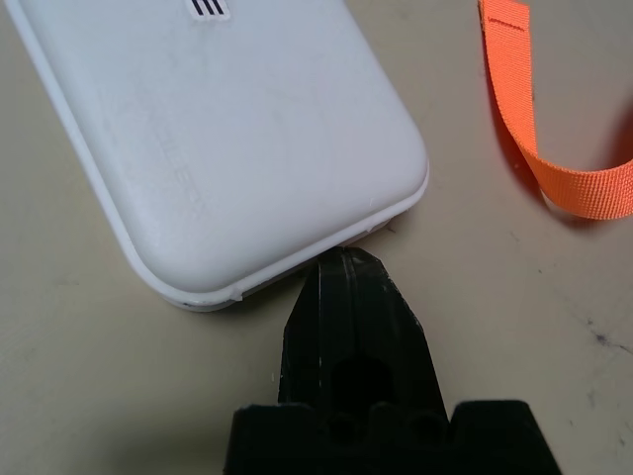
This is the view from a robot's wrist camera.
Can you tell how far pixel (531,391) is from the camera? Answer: 5.4 inches
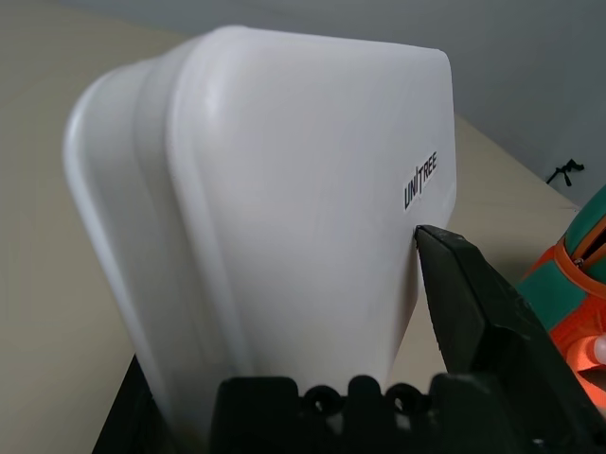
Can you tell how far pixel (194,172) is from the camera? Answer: 2.3 inches
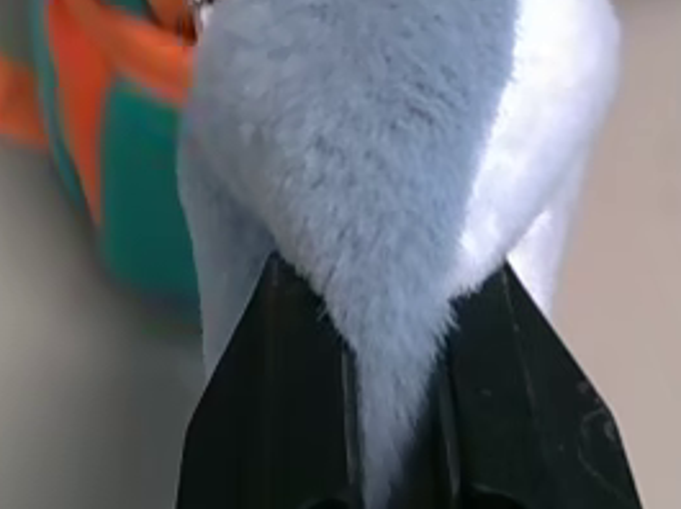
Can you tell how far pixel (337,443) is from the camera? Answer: 3.5 inches
